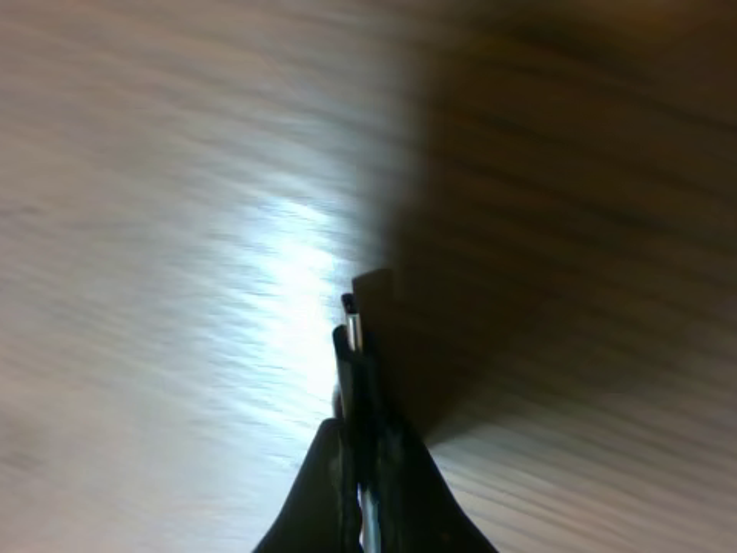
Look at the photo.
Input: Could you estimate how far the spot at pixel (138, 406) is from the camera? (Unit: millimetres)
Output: 110 mm
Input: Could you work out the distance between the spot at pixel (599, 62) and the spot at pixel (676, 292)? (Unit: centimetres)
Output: 3.6 cm
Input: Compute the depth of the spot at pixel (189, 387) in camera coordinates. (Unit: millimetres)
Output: 104 mm
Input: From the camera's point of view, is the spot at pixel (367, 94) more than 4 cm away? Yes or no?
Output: Yes
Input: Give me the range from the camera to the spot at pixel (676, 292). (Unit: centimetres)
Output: 7.6 cm
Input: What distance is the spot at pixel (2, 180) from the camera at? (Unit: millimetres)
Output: 91 mm
